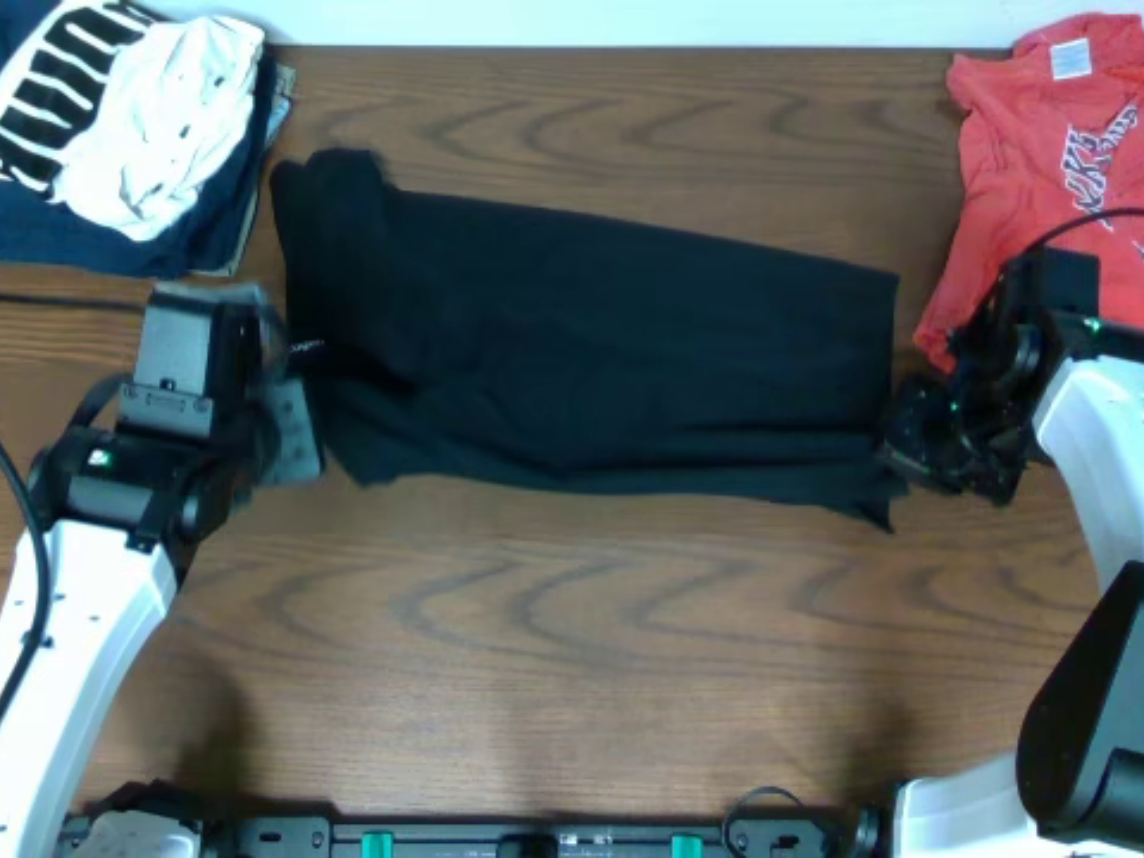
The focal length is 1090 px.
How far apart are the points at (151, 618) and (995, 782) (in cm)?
44.2
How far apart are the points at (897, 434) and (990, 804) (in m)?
0.282
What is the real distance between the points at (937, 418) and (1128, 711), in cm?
35.1
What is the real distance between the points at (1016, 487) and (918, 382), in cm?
10.0
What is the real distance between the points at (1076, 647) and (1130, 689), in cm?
3.9
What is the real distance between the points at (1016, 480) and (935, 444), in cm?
6.9
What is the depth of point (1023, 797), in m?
0.494
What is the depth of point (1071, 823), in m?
0.457
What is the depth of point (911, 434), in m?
0.777
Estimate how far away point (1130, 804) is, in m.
0.447
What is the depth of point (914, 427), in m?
0.778
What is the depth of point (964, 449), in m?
0.738
